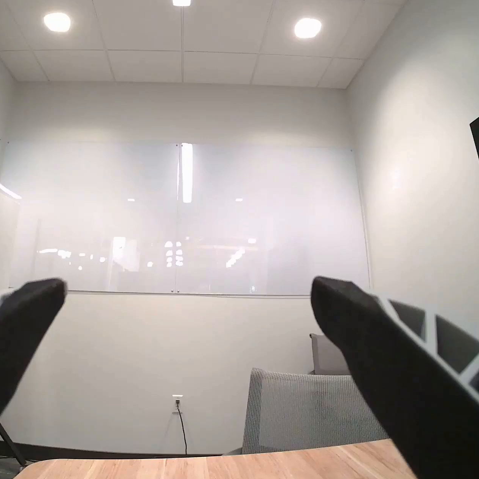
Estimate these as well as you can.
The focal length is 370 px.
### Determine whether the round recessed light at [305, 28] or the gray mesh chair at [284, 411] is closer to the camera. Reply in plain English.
the gray mesh chair

